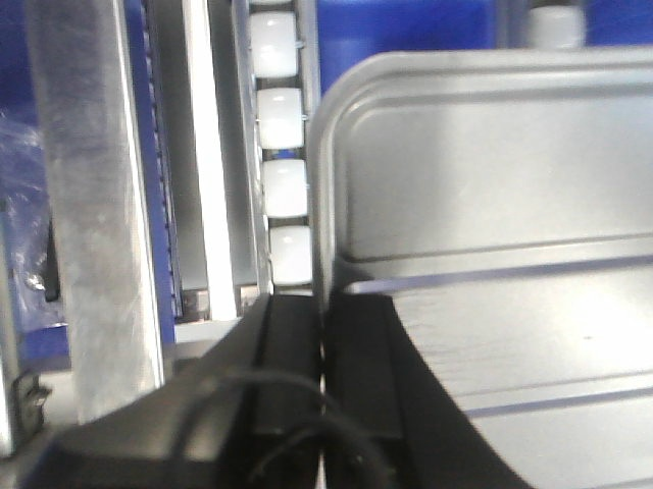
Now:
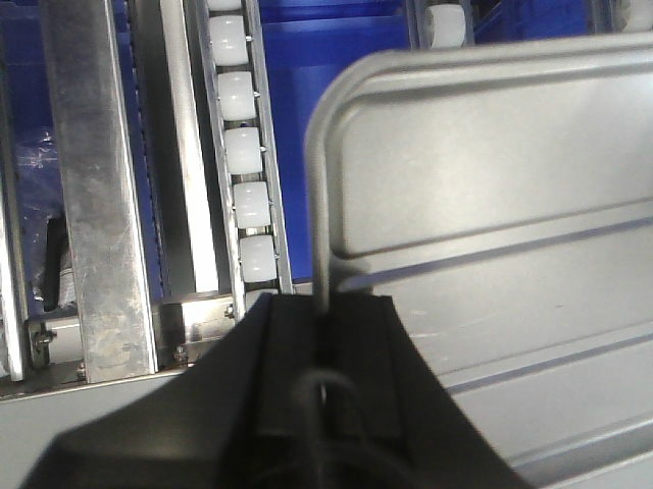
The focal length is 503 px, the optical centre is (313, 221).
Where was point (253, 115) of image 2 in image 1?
[300, 146]
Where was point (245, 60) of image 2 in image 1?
[293, 72]
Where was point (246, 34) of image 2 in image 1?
[296, 37]
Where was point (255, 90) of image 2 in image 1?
[304, 113]
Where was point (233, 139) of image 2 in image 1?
[274, 178]
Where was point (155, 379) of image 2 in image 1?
hidden
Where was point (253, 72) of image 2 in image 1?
[303, 89]
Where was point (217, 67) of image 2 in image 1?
[257, 80]
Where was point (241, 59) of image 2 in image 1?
[288, 71]
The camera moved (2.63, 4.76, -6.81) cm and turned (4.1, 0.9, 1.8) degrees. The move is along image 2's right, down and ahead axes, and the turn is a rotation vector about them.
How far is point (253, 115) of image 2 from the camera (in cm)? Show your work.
Match in image 1: (300, 146)
Lens distortion: small
Without the rotation = (300, 146) rotated by (-4.1, -0.9, -1.8) degrees = (290, 183)
Parallax in y = 183 - 115 = 68 px
Pixels from centre = 183 - 221 = -38 px
Depth = (focal length × move down - pixels from centre × move ahead) / parallax = (503 × 4.76 - (-38) × (-6.81)) / 68 = (2394.28 - 258.78) / 68 = 2135.5 / 68 = 31.4 cm
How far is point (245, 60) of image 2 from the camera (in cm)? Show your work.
Match in image 1: (293, 72)
Lens distortion: small
Without the rotation = (293, 72) rotated by (-4.1, -0.9, -1.8) degrees = (281, 111)
Parallax in y = 111 - 60 = 51 px
Pixels from centre = 111 - 221 = -110 px
Depth = (focal length × move down - pixels from centre × move ahead) / parallax = (503 × 4.76 - (-110) × (-6.81)) / 51 = (2394.28 - 749.1) / 51 = 1645.18 / 51 = 32.3 cm
